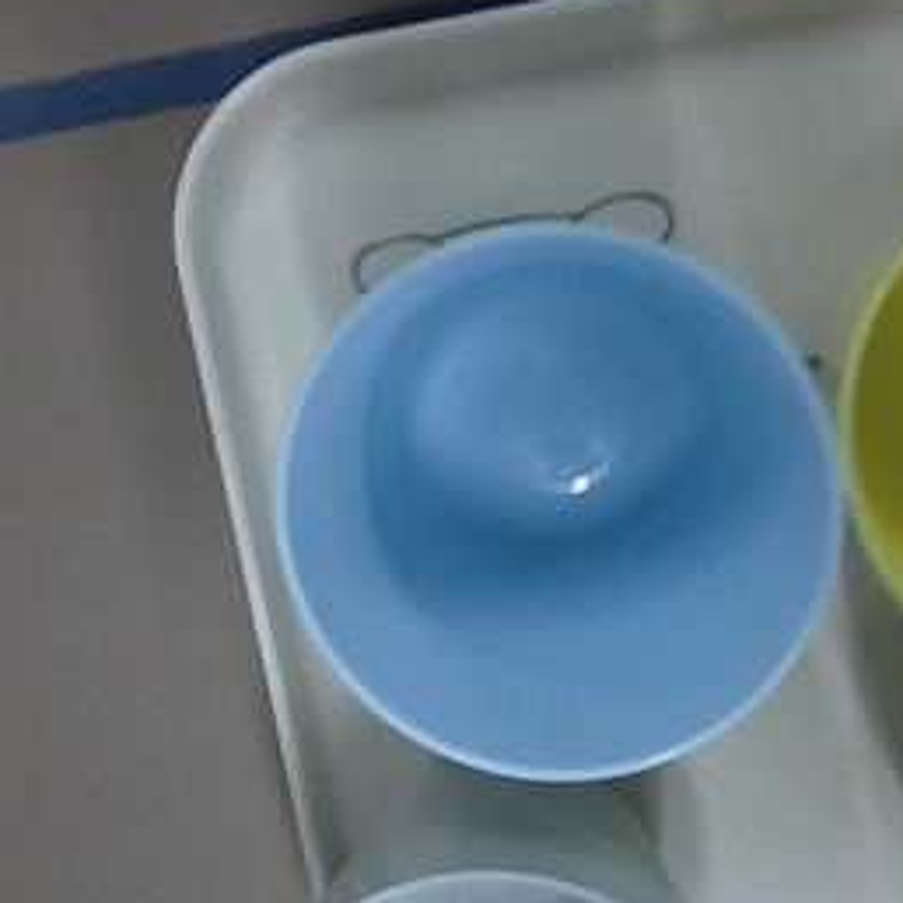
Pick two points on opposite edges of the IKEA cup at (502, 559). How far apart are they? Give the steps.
Actual span ≈ 7.7 cm
Edge pixels: (363, 699), (754, 308)
Apparent span = sqrt((754 - 363)^2 + (699 - 308)^2) = 553 px
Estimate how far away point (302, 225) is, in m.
0.279
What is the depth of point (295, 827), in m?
0.296
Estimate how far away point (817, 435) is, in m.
0.220
